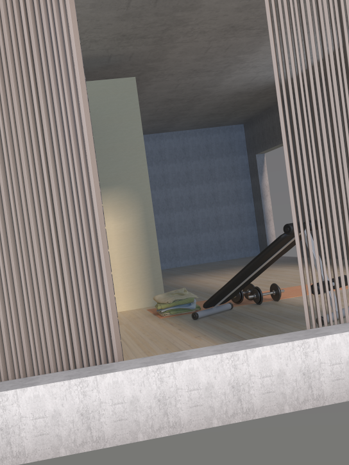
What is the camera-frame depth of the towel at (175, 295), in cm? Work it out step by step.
Edges: (154, 300), (192, 292)
Actual span across the line of sight ≈ 37.6 cm
Span in pixels = √((192 − 154)² + (300 − 292)²) = 39 px
Focal length ≈ 570 px
Depth = focal length × actual span / span in pixels = 570 × 37.6 / 39 = 549.5 cm
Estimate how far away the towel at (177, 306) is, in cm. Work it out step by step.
Edges: (157, 310), (195, 303)
Actual span across the line of sight ≈ 37.8 cm
Span in pixels = √((195 − 157)² + (310 − 303)²) = 39 px
Depth = focal length × actual span / span in pixels = 570 × 37.8 / 39 = 552.5 cm
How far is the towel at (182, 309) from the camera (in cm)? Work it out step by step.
Edges: (159, 313), (199, 305)
Actual span across the line of sight ≈ 40.4 cm
Span in pixels = √((199 − 159)² + (313 − 305)²) = 41 px
Depth = focal length × actual span / span in pixels = 570 × 40.4 / 41 = 561.7 cm
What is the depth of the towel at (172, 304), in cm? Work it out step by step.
Edges: (155, 307), (194, 300)
Actual span across the line of sight ≈ 39.1 cm
Span in pixels = √((194 − 155)² + (307 − 300)²) = 40 px
Depth = focal length × actual span / span in pixels = 570 × 39.1 / 40 = 557.2 cm
